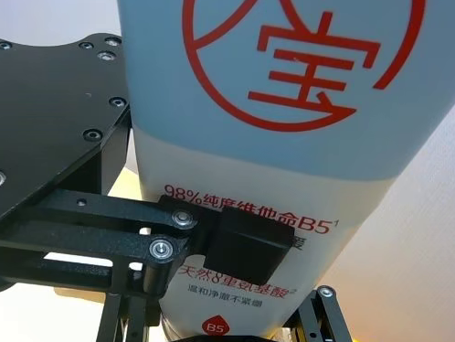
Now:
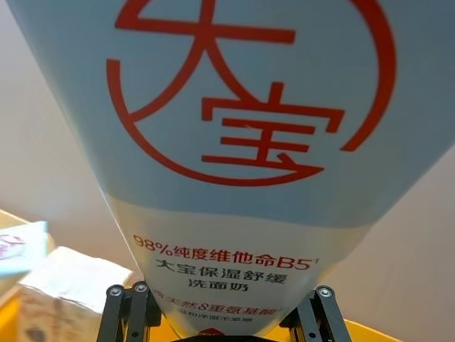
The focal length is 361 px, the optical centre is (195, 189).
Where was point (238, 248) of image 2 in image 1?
moved
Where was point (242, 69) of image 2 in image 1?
moved
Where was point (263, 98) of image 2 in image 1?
moved
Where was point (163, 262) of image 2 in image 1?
moved
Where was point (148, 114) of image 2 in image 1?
moved
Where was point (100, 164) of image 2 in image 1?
moved
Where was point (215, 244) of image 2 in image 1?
moved
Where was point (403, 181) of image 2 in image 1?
moved
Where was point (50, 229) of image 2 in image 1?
hidden
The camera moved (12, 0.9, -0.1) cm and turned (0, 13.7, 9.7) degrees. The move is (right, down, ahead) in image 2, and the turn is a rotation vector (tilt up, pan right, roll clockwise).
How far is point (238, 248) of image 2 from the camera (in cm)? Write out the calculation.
Match in image 1: it moved, so can't triangulate
Estimated depth: about 8.2 cm
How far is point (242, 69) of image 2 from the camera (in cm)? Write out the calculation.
Match in image 1: it moved, so can't triangulate
Estimated depth: about 5.1 cm
